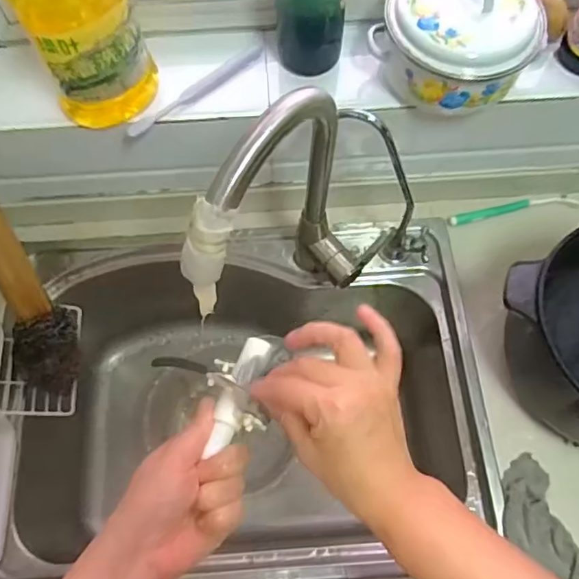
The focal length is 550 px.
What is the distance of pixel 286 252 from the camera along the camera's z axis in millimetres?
740

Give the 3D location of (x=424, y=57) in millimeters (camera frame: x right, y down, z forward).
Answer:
(135, -231, 557)

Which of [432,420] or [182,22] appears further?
[432,420]

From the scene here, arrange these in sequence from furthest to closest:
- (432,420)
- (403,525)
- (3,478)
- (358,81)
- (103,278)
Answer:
(103,278), (432,420), (358,81), (3,478), (403,525)

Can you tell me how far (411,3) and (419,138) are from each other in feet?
0.99

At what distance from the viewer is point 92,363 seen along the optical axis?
0.85 meters

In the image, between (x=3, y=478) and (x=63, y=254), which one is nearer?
(x=3, y=478)

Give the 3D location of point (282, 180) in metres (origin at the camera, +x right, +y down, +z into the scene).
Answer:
(-0.009, -0.145, 0.737)

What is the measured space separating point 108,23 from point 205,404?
36.2 cm

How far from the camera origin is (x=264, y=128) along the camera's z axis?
15.49 inches

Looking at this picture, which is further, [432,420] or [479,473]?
[432,420]

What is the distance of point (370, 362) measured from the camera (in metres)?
0.39

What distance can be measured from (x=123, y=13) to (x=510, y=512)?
25.32 inches

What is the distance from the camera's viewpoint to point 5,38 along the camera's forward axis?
0.64 meters

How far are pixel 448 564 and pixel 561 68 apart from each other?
0.60m

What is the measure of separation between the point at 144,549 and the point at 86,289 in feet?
1.87

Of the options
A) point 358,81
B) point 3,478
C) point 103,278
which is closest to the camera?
point 3,478

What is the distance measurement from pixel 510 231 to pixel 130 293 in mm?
578

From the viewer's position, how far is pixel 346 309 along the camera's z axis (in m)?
0.78

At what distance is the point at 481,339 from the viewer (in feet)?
2.27

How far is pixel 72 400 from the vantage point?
66.4cm

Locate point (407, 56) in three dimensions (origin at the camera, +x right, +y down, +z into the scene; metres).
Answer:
(0.120, -0.236, 0.567)

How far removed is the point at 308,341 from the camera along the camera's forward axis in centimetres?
39.7
